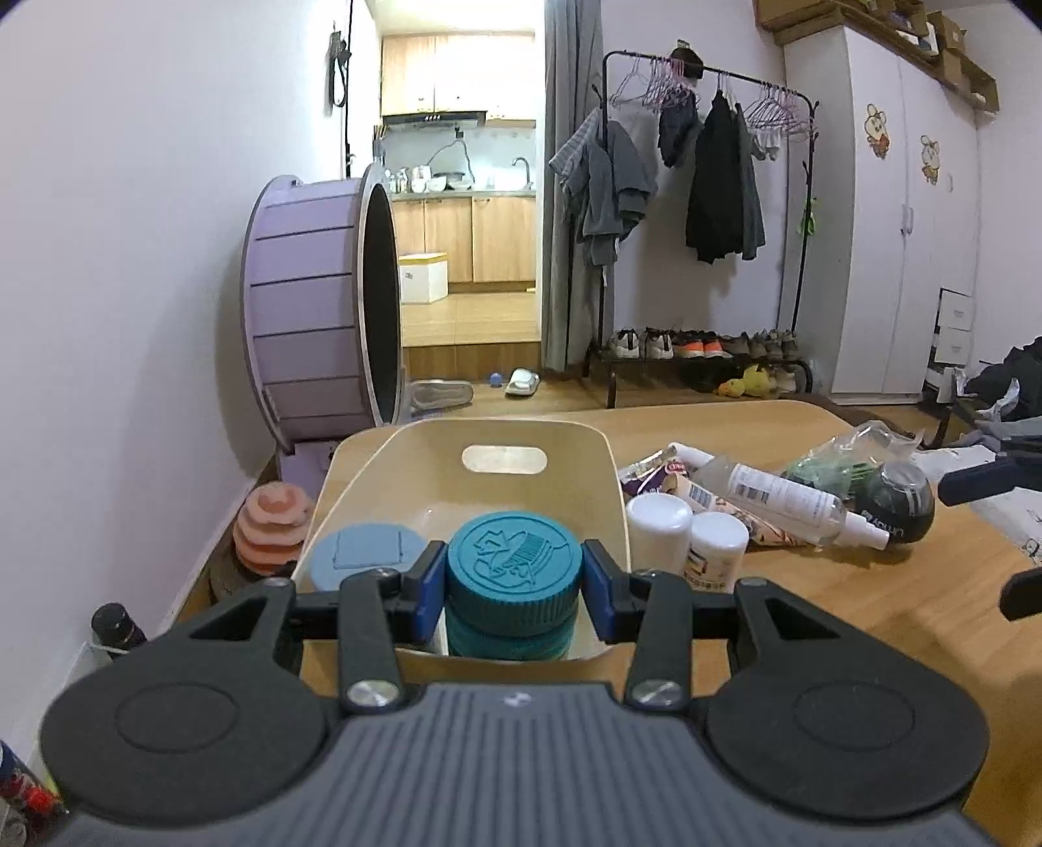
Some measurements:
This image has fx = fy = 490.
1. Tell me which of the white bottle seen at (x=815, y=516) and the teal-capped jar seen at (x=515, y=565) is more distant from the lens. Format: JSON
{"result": "white bottle"}
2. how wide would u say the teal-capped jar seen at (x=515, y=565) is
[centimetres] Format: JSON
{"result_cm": 3.8}
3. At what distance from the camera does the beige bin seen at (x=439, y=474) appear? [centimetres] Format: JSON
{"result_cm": 33.6}
